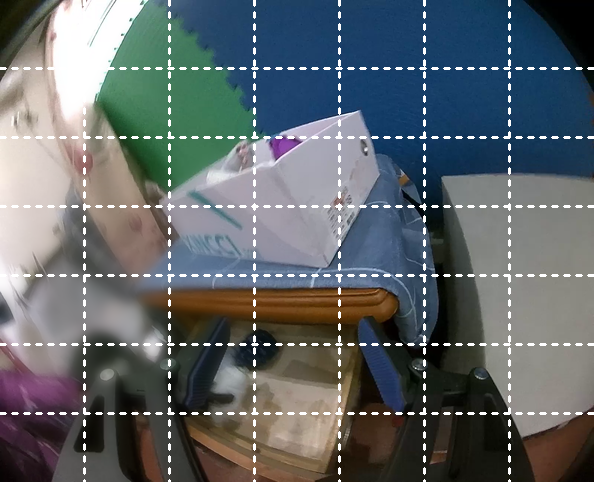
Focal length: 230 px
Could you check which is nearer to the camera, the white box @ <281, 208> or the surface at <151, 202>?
The white box @ <281, 208>
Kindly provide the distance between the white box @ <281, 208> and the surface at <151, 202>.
91.0 centimeters
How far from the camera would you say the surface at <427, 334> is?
25.0 centimeters
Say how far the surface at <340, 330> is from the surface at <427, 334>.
19.1 centimeters
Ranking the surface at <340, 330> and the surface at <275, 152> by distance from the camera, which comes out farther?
The surface at <340, 330>
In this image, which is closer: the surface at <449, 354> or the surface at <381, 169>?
The surface at <449, 354>
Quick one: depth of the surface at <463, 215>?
24.3 centimeters
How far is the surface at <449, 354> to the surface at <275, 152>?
39.8 centimeters
